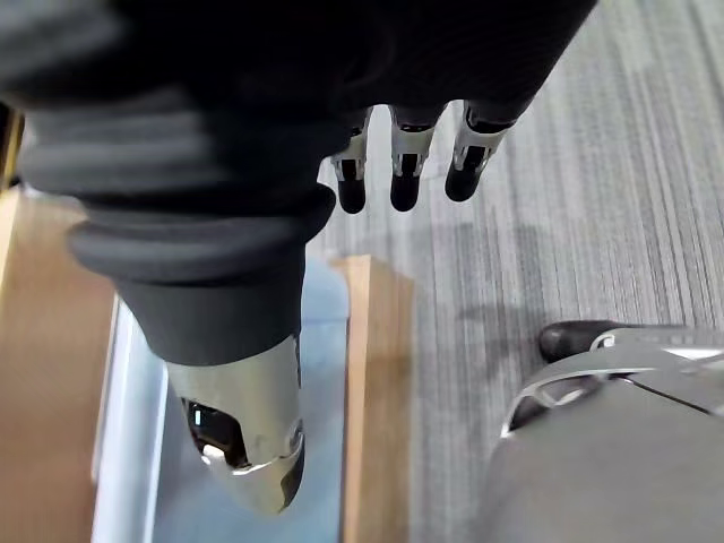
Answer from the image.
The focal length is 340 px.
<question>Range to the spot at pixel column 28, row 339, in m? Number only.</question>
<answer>0.167</answer>
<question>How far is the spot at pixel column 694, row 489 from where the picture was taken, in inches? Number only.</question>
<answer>3.3</answer>
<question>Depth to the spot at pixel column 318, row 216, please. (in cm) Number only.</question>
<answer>6.6</answer>
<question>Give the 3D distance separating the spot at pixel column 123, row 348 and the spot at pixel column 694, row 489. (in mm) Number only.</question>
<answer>233</answer>
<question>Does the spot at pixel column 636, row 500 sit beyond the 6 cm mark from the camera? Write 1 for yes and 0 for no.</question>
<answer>1</answer>
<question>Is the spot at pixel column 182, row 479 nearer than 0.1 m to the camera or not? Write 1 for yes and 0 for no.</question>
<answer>0</answer>
